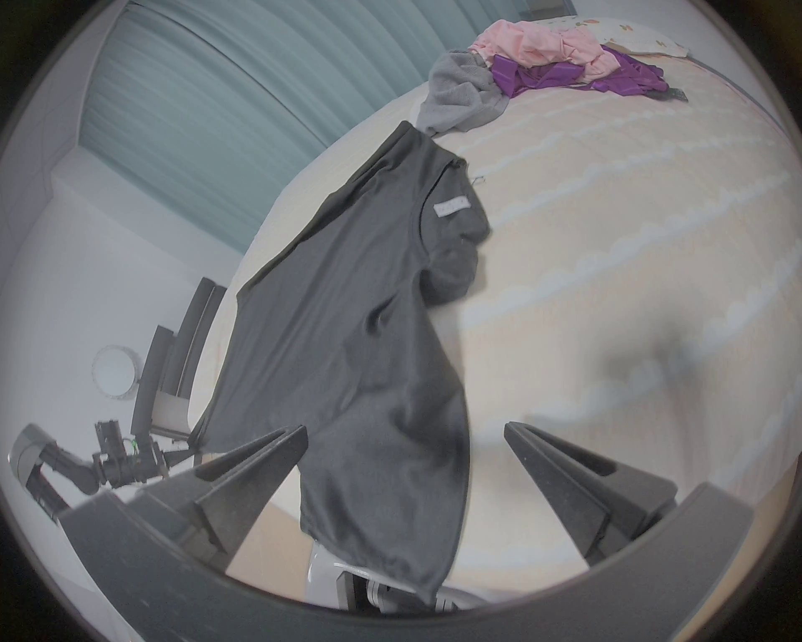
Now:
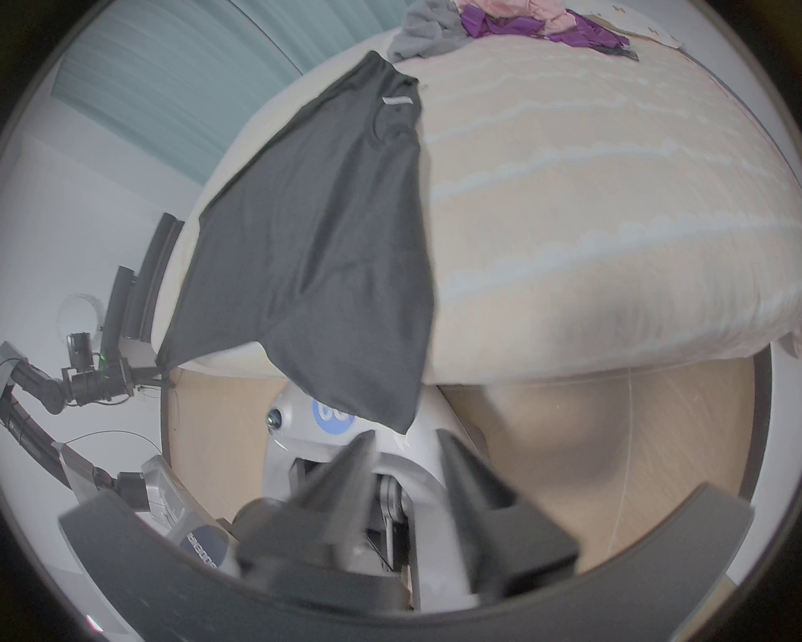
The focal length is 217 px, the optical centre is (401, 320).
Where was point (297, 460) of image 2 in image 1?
[345, 573]
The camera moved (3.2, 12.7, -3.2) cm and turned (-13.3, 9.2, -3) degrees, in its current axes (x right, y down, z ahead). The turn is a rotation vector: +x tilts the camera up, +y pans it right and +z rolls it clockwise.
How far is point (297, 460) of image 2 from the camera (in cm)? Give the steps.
Same point in image 1: (345, 573)
Lens distortion: too large to triangulate
Depth by eye ≈ 35.2 cm
